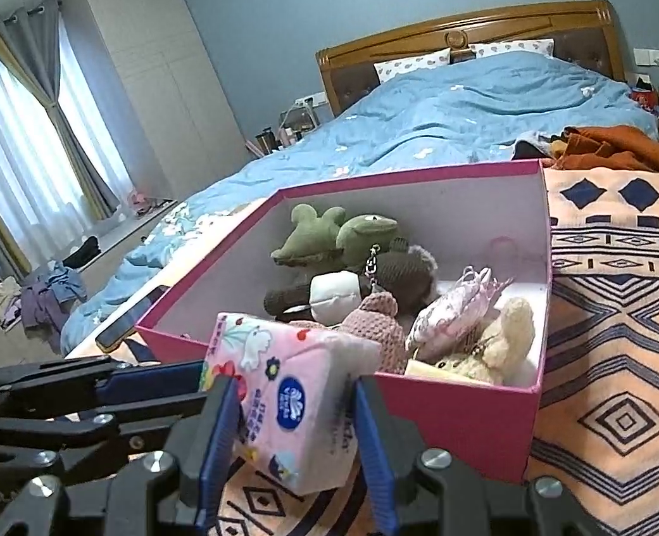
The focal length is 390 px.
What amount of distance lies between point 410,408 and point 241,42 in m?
2.964

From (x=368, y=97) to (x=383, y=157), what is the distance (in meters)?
0.940

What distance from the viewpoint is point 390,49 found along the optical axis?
1.957 meters

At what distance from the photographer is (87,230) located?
2345mm

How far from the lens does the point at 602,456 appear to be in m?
0.176

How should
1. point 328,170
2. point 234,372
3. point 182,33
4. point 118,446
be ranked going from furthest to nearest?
point 182,33 > point 328,170 > point 234,372 > point 118,446

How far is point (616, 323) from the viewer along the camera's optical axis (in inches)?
9.73

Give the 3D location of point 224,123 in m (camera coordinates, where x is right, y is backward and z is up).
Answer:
(-0.809, -2.857, 1.151)

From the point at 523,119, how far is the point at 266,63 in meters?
1.970

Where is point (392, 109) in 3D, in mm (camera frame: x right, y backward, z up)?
(300, -1687, 734)

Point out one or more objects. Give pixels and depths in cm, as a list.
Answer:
- blue duvet (464, 112): 130.1 cm
- box (460, 418): 16.1 cm
- cream bear (504, 342): 23.1 cm

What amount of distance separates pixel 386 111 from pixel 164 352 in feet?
5.506

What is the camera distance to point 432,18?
180.2cm

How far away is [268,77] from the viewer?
101.11 inches

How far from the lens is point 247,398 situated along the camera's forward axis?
12.6 cm

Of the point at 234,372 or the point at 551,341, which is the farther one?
the point at 551,341

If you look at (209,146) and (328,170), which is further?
(209,146)

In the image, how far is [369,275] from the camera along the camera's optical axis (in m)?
0.338
